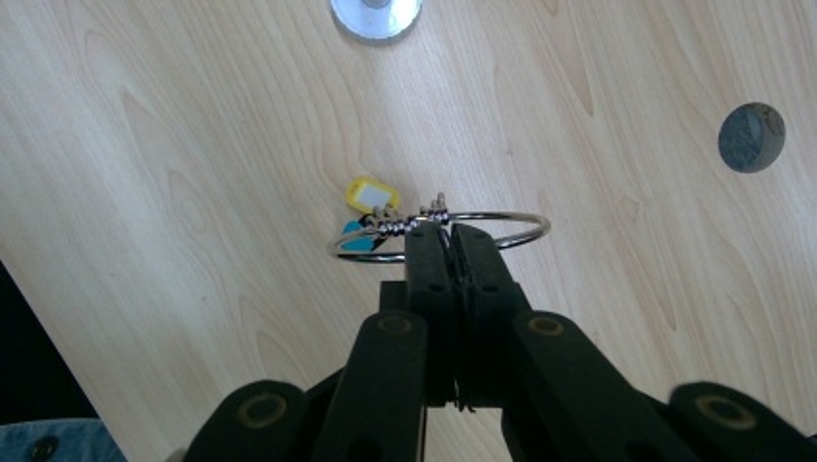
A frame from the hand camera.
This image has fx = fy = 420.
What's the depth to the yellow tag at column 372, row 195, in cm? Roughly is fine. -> 29 cm
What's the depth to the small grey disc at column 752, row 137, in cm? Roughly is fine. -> 31 cm
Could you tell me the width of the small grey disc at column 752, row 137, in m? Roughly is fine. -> 0.05 m
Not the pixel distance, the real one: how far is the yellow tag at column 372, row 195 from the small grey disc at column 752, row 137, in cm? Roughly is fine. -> 28 cm
